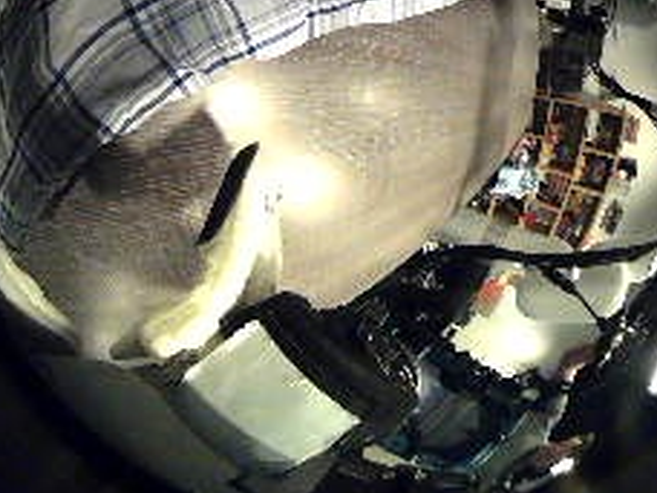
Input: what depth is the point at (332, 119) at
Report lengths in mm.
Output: 112 mm
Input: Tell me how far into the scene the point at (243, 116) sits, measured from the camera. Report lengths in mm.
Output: 87 mm
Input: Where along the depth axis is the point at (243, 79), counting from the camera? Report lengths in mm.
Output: 75 mm
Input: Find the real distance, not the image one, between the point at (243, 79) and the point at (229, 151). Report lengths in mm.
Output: 35 mm
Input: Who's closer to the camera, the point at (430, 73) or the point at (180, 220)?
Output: the point at (180, 220)
